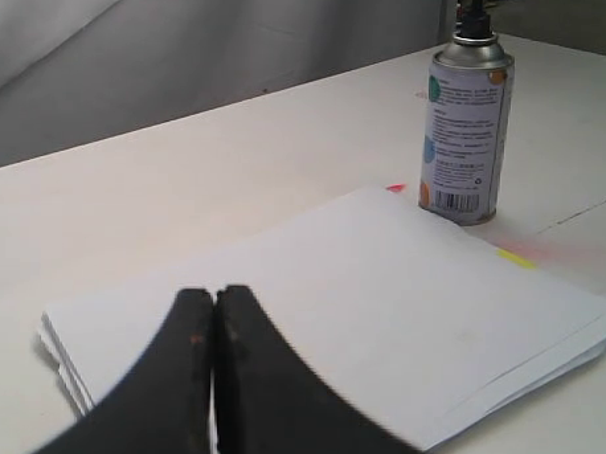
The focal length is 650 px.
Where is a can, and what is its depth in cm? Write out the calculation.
Position in the image: (470, 77)
Edge pixels: (459, 222), (474, 39)
Span in the image = √((474 − 459)² + (222 − 39)²) = 184 px
Physical span ≈ 14.5 cm
Depth = focal length × physical span / span in the image = 650 × 14.5 / 184 = 51.2 cm
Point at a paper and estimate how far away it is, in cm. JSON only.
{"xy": [426, 327], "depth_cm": 41.3}
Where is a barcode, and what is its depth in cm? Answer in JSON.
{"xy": [462, 203], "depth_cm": 52.3}
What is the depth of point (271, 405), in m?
0.077
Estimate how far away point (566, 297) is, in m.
0.431
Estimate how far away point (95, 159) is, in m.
0.698
